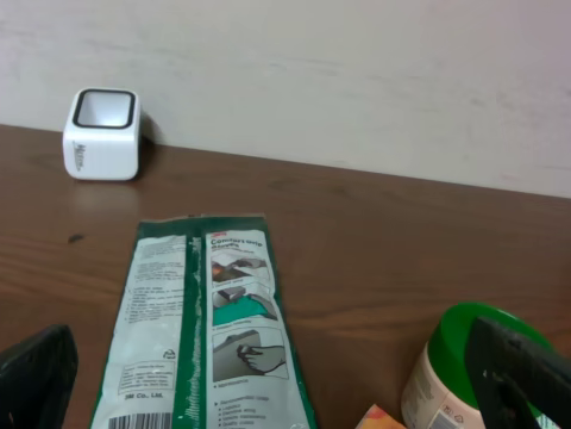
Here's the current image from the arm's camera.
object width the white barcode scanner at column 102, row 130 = 3 inches
